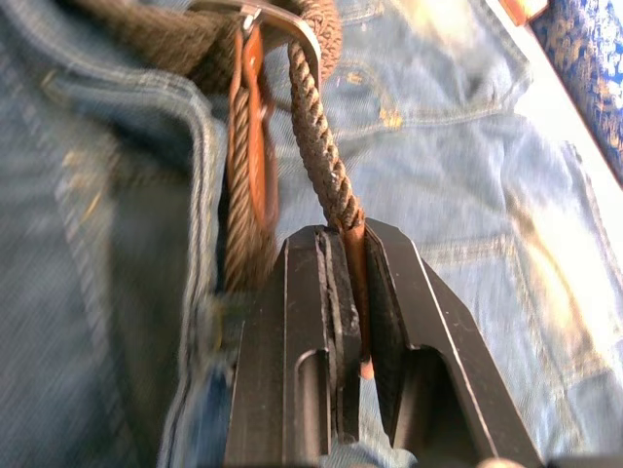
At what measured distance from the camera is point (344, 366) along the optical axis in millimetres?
64

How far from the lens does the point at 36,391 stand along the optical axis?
91 millimetres

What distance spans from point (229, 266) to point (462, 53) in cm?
32.2

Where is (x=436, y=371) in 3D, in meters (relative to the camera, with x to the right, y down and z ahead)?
(0.019, 0.022, 0.060)

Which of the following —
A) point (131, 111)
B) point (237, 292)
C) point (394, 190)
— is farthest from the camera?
point (394, 190)

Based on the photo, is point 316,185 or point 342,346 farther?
point 316,185

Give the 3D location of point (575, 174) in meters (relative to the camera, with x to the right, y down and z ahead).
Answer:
(0.266, -0.055, 0.392)

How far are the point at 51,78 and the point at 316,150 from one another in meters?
0.08

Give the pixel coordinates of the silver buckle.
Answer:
(283, 23)

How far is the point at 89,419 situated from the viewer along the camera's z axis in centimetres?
9.5

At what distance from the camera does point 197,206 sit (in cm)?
10.2

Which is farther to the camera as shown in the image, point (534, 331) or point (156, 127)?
point (534, 331)

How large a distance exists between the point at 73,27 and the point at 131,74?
0.03 meters

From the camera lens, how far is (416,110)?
0.24 meters

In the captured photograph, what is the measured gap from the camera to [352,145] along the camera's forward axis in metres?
0.20

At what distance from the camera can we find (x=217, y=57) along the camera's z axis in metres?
0.12

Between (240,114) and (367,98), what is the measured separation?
13.4cm

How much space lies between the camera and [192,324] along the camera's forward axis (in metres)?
0.10
